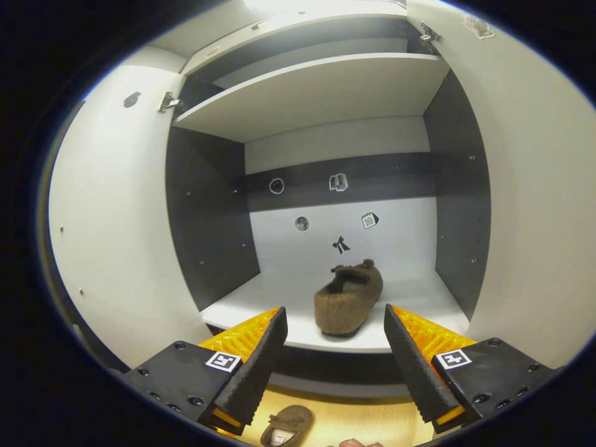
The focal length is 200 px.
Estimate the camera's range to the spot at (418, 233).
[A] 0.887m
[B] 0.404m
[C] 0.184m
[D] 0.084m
B

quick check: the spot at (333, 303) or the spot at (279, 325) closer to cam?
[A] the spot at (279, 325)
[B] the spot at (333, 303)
A

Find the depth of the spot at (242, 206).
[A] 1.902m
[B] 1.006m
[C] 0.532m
C

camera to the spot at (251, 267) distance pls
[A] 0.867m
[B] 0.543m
B

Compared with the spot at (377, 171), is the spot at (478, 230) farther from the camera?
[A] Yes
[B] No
B

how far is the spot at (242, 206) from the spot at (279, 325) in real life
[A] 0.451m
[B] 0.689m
A

